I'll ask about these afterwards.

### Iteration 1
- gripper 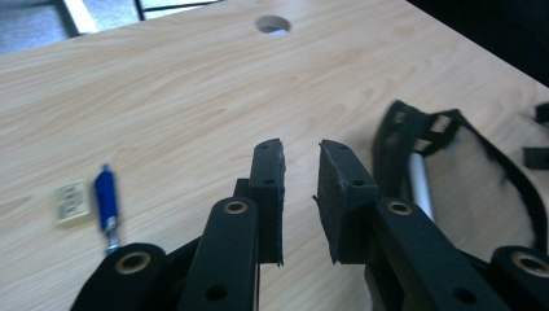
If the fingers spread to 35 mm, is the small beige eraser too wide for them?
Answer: No
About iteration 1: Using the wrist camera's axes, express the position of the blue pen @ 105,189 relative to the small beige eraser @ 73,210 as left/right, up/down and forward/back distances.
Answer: Right: 17 mm, then up: 14 mm, then forward: 13 mm

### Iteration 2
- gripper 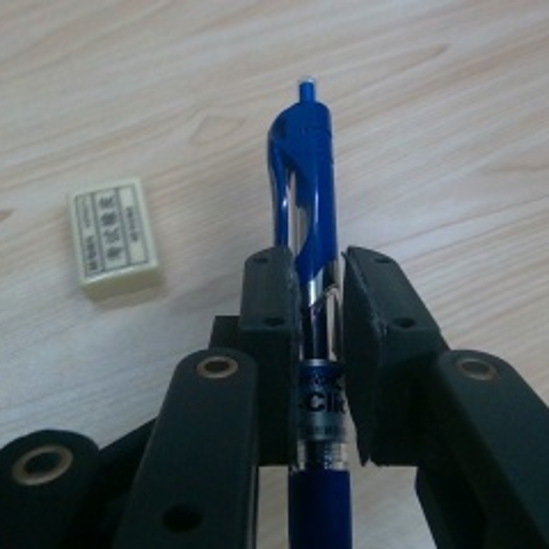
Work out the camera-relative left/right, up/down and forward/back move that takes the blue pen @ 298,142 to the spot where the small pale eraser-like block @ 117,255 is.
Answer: Left: 50 mm, then down: 28 mm, then forward: 14 mm
